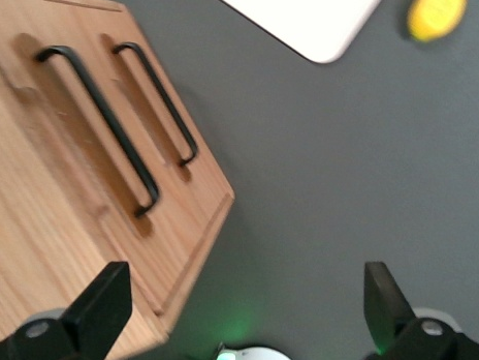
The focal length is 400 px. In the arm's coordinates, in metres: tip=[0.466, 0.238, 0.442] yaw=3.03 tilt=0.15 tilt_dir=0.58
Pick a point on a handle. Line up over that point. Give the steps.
Handle: at (67, 52)
Going straight down, the gripper lands at: (297, 100)
Gap right in the image: about -0.181 m
Gap up in the image: about 0.082 m
Image right, in the arm's axes = (cos(yaw), sin(yaw)) = (cos(3.03), sin(3.03)) = (-0.994, 0.111)
Image up, in the arm's axes = (-sin(yaw), cos(yaw)) = (-0.111, -0.994)
Move = gap right * image right + gap up * image up = -0.181 * (-0.994, 0.111) + 0.082 * (-0.111, -0.994) = (0.171, -0.102) m
New position = tip + move = (0.466, 0.238) + (0.171, -0.102) = (0.637, 0.136) m
Distance to move = sqrt(0.171^2 + (-0.102)^2) = 0.199 m
Already lined up (within 0.02 m)? 0.199 >= 0.02, so no
